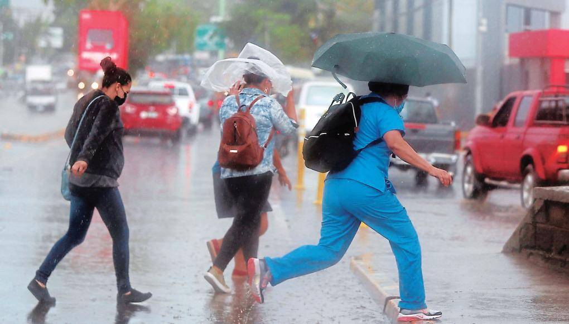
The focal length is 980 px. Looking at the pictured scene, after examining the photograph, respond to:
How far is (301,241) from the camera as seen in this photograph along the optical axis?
34.3 feet

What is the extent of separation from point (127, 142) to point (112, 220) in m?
21.9

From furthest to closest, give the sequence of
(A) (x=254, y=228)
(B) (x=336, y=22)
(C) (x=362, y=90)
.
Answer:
1. (B) (x=336, y=22)
2. (C) (x=362, y=90)
3. (A) (x=254, y=228)

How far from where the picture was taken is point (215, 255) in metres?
8.07

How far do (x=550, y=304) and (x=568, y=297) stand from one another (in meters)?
0.32

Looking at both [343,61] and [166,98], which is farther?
[166,98]

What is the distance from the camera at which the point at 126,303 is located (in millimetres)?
7074

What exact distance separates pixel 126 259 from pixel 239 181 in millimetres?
1033

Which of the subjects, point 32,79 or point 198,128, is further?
point 32,79

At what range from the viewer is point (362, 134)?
5969 millimetres

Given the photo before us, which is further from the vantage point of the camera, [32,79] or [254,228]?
[32,79]

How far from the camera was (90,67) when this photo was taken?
4759 cm

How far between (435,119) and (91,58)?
31.3 meters

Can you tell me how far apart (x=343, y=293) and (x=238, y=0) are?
238 feet

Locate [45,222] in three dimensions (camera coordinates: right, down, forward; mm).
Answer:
(-2803, 710, 11477)

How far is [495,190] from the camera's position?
18016 millimetres

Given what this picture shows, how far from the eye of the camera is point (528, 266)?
325 inches

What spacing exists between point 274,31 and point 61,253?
5840 cm

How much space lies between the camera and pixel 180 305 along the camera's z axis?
23.4 feet

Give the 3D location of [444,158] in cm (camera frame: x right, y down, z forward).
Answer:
(302, -6, 1845)

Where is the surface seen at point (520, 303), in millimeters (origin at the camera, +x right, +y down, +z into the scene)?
(1614, 962, 6688)

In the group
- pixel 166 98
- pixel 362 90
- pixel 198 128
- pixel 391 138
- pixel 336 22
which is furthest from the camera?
pixel 336 22

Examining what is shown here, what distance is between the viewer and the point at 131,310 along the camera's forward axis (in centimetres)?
692
